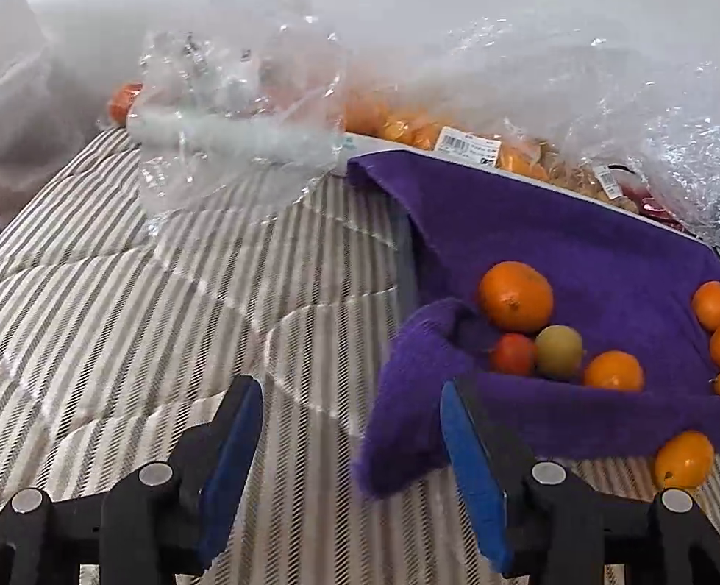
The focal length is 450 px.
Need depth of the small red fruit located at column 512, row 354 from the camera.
~20 centimeters
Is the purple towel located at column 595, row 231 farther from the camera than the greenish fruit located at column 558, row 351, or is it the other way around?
The purple towel
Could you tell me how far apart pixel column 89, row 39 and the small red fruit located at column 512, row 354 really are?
~52 centimeters
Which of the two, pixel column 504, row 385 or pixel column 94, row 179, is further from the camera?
Pixel column 94, row 179
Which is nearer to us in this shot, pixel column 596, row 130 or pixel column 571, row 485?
Pixel column 571, row 485
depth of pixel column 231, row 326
~20 centimeters
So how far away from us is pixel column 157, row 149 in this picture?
~23 centimeters
